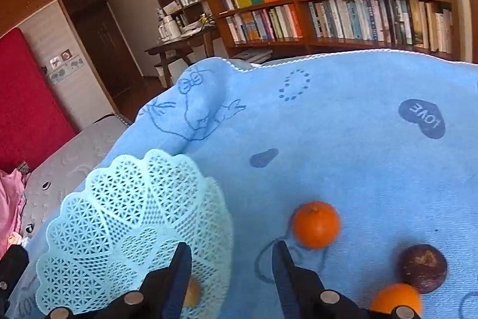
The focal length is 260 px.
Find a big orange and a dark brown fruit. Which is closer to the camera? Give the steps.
Big orange: pixel (316, 223), depth ≈ 18.8 cm
Dark brown fruit: pixel (423, 266), depth ≈ 13.5 cm
Depths: 13.5 < 18.8
Closer: dark brown fruit
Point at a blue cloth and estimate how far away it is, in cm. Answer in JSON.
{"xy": [423, 149], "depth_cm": 21.8}
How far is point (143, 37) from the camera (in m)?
3.697
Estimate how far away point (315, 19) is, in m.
1.124
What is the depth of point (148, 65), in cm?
425.9
